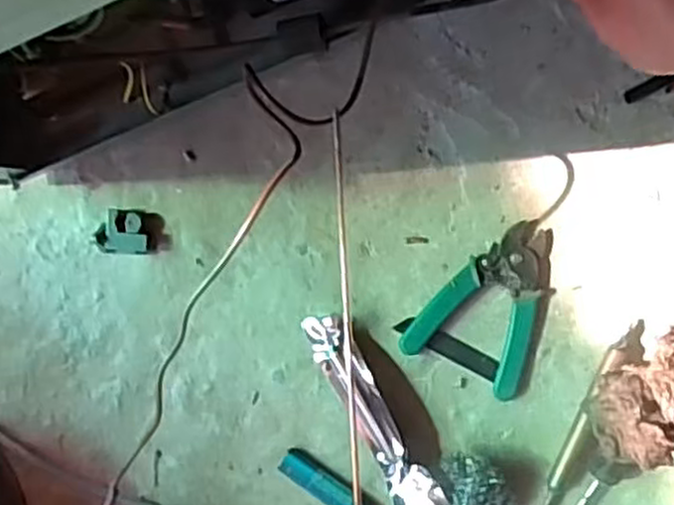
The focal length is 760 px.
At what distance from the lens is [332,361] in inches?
23.06

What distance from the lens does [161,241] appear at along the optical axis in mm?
620

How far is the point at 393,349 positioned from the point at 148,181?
9.42 inches

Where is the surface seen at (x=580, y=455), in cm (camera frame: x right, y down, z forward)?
(18.6, 15.5, 56.0)

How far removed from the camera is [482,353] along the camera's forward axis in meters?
0.57

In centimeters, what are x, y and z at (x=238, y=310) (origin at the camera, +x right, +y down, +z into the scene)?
(-7.8, 4.6, 61.1)

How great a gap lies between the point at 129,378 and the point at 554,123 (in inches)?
15.58

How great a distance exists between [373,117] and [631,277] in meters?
0.23

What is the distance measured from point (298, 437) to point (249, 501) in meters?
0.07

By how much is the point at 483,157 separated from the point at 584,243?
100 millimetres

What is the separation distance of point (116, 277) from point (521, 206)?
1.081 ft

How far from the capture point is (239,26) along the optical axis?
1.951ft

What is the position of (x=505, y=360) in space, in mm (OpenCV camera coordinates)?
(130, 83, 572)

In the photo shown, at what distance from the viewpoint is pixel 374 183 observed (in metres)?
0.59

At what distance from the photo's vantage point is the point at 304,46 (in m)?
0.54

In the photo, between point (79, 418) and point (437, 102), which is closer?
point (437, 102)

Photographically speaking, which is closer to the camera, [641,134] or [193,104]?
[641,134]

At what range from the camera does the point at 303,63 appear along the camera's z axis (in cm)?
60.1

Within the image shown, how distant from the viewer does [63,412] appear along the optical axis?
65.1 cm

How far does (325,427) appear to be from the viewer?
1.986 feet

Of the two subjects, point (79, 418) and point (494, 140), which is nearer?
point (494, 140)
